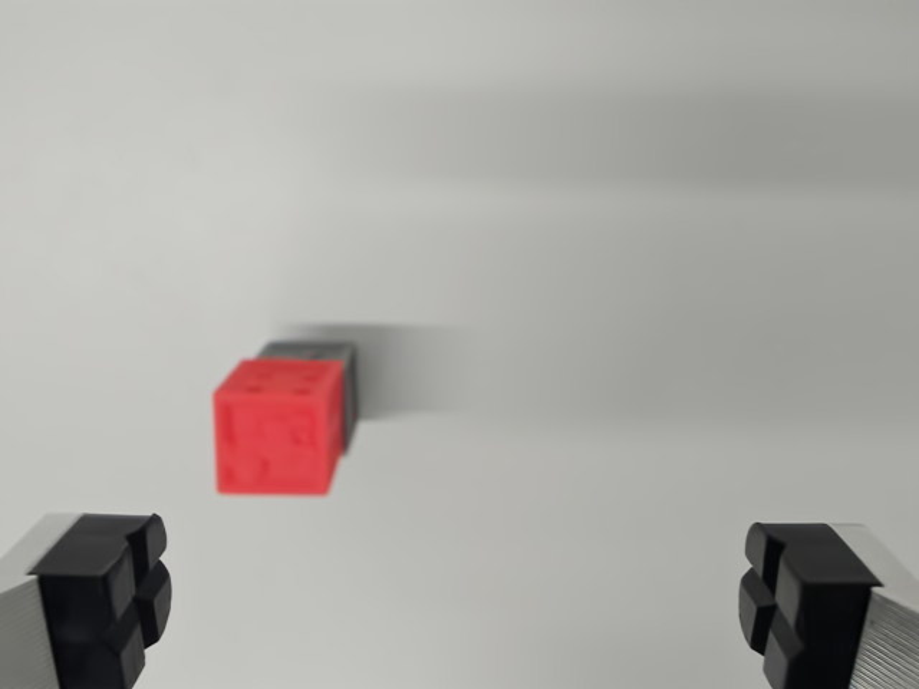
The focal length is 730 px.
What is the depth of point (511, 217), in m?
0.44
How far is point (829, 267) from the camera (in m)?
0.45
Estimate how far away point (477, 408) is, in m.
0.47
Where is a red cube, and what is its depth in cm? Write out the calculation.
Pixel: (279, 408)
Edge pixels: (216, 426), (342, 426)
Apparent size = 342 − 216 = 126 px
Actual size ≈ 6.4 cm
Depth = focal length × actual size / apparent size = 730 × 6.4 / 126 = 37.1 cm
